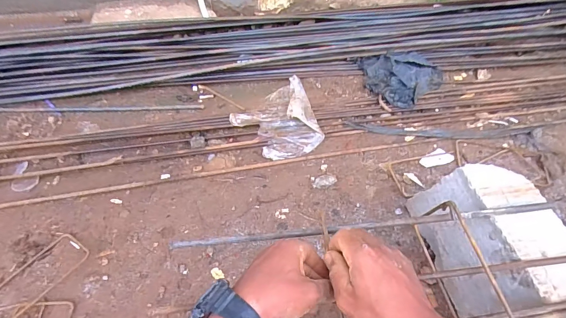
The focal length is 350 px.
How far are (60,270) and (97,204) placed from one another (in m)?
0.140

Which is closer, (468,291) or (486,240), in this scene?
(486,240)

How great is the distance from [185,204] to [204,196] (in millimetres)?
40

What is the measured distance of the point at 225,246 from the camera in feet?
2.187

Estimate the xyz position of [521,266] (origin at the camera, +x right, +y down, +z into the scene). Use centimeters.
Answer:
(30.5, 13.7, 44.2)

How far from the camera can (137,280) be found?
623 mm

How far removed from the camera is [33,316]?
22.62 inches

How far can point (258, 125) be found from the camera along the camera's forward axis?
2.710 feet

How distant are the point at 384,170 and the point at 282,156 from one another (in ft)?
0.747

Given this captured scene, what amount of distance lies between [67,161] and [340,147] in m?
0.615

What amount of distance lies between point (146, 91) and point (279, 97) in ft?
1.130

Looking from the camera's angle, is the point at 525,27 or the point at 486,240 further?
the point at 525,27

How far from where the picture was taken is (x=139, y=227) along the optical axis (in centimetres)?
68.7

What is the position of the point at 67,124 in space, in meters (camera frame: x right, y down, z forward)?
(-0.512, -0.082, 0.822)

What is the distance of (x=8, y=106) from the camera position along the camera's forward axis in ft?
2.735

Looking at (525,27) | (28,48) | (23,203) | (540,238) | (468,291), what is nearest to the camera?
(540,238)

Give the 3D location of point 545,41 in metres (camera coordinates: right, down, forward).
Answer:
(0.783, -0.351, 1.032)

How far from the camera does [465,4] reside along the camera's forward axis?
108.4cm

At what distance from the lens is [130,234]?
0.679 meters

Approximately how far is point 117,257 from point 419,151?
2.217 ft

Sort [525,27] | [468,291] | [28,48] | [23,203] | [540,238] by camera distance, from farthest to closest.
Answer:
[525,27], [28,48], [23,203], [468,291], [540,238]

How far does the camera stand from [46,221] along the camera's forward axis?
67.9cm

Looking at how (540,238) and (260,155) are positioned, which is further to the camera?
(260,155)
